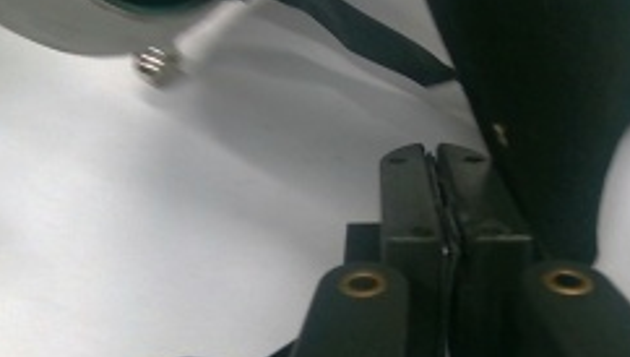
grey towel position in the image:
can't see any grey towel
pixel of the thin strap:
(352, 6)
